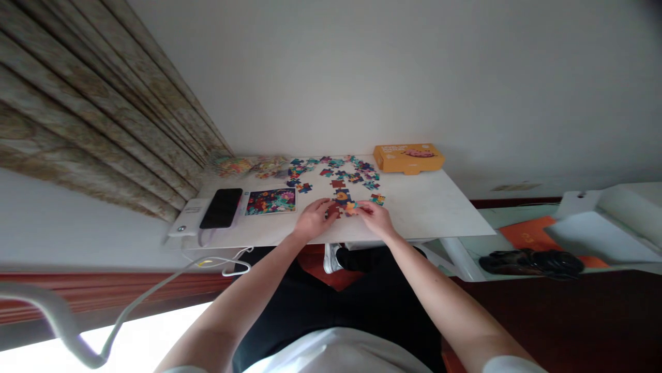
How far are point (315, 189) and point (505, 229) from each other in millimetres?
879

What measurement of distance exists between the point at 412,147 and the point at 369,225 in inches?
18.78

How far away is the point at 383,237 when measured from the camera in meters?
0.39

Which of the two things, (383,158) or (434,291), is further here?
(383,158)

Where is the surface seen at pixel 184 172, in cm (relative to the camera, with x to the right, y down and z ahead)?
(-43.6, -6.0, 48.8)

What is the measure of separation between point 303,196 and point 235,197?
0.21m

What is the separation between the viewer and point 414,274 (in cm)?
32.3

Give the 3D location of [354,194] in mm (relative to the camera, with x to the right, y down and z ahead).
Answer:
(88, 34, 542)

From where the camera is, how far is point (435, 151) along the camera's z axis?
1.991 feet

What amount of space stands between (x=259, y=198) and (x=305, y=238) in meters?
0.27

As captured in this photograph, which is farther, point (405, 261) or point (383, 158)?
point (383, 158)

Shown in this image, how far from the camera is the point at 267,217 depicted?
49.1cm

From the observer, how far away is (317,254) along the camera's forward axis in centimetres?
107.8

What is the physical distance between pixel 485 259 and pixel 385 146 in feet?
2.30

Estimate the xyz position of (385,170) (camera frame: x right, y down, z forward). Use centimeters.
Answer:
(21.1, -8.3, 59.5)

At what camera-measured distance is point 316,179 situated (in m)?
0.59

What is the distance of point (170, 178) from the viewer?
421 millimetres

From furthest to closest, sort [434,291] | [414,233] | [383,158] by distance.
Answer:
[383,158] → [414,233] → [434,291]

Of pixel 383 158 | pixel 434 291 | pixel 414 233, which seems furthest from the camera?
pixel 383 158

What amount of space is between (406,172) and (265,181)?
0.53 metres

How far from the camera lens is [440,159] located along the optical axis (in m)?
0.60

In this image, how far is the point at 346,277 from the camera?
0.87 meters
